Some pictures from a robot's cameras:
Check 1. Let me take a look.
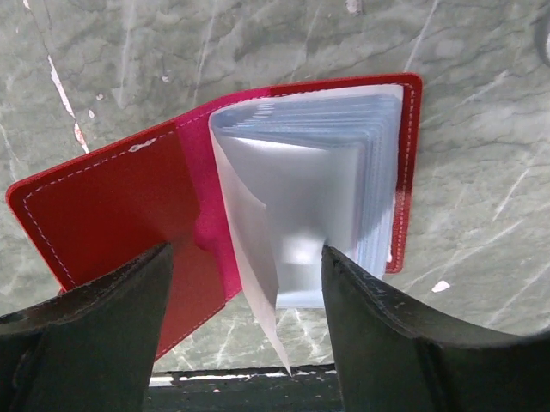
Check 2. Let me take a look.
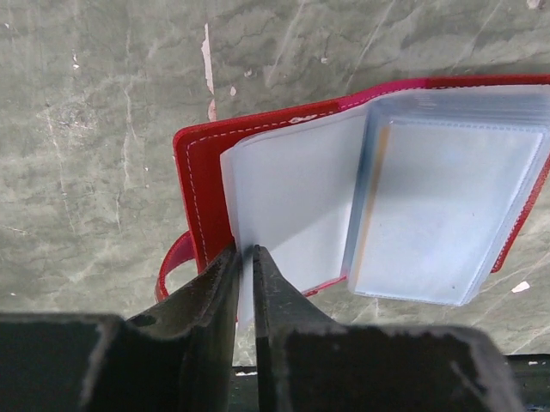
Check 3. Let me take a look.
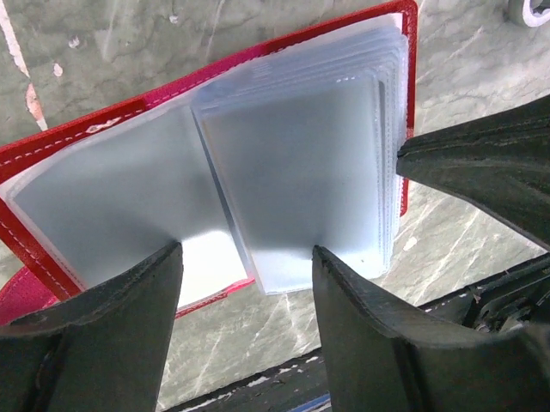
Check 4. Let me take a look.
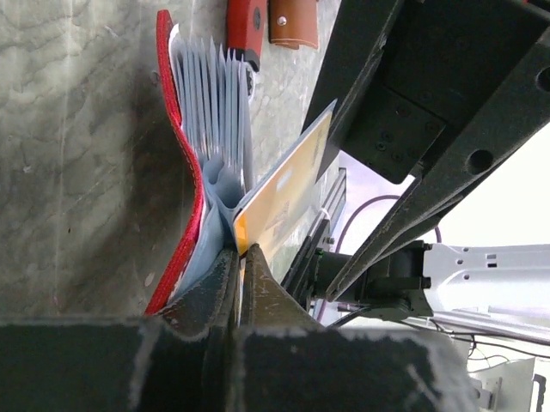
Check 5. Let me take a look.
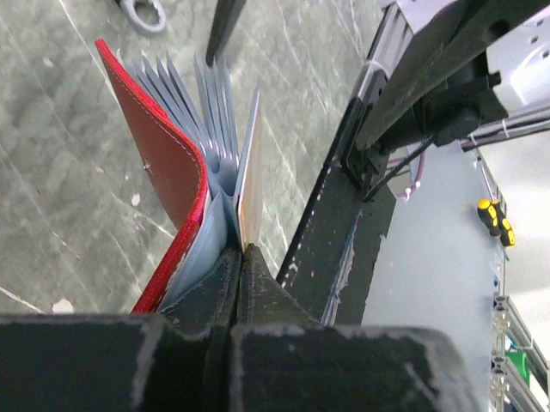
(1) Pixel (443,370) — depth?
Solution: 3.2 cm
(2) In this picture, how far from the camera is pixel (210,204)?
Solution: 10.9 cm
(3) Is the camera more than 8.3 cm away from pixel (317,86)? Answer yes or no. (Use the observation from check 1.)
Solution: Yes
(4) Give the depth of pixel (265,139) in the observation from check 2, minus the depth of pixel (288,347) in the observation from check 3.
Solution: -10.7 cm
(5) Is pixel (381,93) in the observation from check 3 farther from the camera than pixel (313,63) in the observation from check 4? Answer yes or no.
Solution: No
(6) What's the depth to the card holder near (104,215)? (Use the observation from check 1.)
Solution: 12.2 cm
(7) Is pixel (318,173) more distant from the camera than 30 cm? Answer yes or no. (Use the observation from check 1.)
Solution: No
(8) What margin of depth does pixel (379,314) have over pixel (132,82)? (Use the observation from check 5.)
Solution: 28.3 cm
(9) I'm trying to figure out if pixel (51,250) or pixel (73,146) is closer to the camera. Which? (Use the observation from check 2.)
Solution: Pixel (73,146)
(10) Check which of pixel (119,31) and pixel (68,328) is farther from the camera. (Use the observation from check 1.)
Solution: Pixel (119,31)
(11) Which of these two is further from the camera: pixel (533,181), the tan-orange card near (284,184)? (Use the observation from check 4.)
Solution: Pixel (533,181)
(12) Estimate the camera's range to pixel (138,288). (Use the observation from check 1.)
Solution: 10.7 cm
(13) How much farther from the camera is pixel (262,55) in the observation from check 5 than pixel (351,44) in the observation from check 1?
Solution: 21.7 cm
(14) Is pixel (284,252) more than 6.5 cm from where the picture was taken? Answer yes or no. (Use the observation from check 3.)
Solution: Yes
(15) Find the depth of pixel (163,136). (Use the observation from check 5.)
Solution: 12.2 cm
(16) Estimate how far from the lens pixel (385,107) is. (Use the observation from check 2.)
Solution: 13.4 cm
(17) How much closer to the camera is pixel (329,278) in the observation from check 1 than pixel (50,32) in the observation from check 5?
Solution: 8.8 cm
